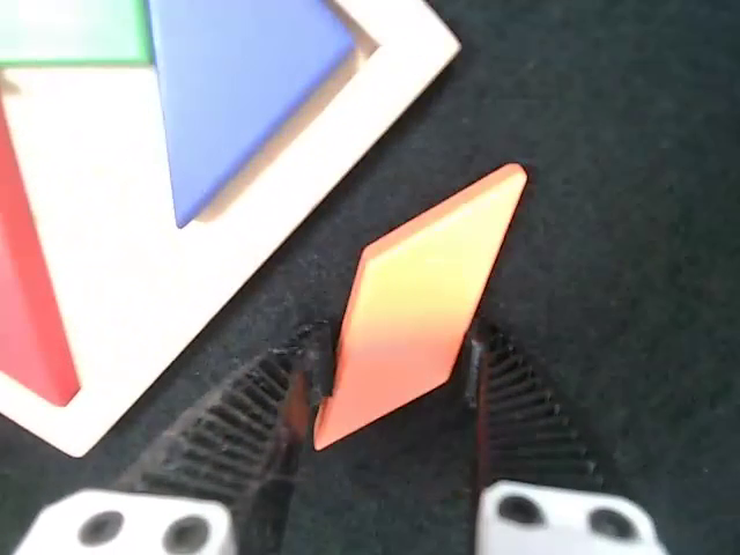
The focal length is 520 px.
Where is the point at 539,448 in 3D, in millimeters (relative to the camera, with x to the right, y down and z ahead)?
(29, 30, 87)

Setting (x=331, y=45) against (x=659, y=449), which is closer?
(x=331, y=45)

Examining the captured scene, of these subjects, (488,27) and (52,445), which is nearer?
(488,27)

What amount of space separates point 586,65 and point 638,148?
0.020 metres

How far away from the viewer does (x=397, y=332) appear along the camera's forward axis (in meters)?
0.114

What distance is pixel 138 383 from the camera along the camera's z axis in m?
0.118

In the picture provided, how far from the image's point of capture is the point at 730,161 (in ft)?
0.346

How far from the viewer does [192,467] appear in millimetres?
85

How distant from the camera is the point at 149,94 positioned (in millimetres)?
98

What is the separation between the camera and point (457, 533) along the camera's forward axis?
141 mm

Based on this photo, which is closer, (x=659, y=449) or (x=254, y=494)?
(x=254, y=494)

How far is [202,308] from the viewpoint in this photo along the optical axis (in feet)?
0.367

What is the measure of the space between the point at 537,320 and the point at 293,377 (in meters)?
0.055

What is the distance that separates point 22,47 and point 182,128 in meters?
0.030

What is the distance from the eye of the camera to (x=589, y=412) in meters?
0.126

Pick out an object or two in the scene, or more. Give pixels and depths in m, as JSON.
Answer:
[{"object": "square wooden tray", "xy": [387, 87], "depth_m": 0.095}, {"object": "orange parallelogram tile", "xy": [422, 306], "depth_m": 0.112}, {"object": "deep blue triangle", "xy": [237, 81], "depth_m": 0.094}, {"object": "black cloth", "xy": [624, 139], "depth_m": 0.103}]

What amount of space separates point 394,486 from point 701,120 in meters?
0.107

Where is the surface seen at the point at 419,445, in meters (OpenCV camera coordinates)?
(0.014, 0.043, 0.130)
